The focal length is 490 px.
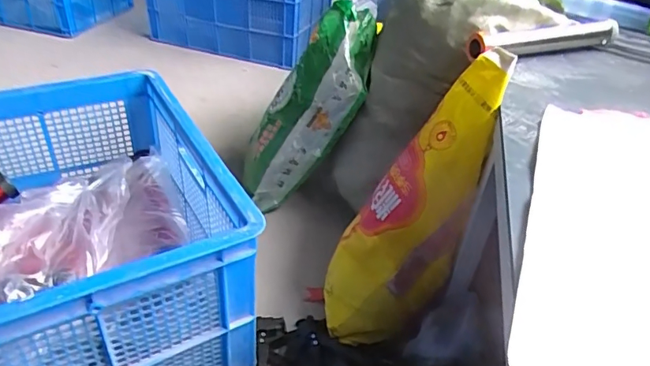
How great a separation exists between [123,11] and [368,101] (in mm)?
1096

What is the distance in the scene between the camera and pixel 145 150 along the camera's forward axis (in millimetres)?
1026

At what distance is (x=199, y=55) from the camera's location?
179.9 centimetres

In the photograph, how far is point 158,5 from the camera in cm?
166.8

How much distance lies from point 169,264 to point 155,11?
136.1cm

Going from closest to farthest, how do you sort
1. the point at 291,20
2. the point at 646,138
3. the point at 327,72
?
the point at 646,138 < the point at 327,72 < the point at 291,20

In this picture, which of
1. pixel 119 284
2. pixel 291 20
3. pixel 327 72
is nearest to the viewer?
pixel 119 284

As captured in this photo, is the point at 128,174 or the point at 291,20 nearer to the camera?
the point at 128,174

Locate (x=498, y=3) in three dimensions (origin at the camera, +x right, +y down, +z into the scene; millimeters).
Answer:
(356, -369, 1009)

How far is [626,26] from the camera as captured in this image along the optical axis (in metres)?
1.137

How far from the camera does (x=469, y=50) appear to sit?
102.9cm

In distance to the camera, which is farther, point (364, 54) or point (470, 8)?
point (364, 54)

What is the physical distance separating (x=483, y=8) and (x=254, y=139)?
0.688 meters

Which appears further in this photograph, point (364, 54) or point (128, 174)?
point (364, 54)

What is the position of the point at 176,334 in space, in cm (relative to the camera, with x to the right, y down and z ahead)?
(-21.4, 21.7, 70.6)

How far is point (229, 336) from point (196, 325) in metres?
0.070

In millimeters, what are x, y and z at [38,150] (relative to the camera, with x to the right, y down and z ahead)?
(-535, -61, 915)

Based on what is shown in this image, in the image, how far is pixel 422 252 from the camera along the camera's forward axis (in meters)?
0.994

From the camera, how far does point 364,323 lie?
1025 mm

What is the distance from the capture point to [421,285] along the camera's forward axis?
1007mm

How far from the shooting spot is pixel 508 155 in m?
0.750

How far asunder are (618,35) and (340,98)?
0.630 metres

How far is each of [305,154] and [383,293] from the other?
459 millimetres
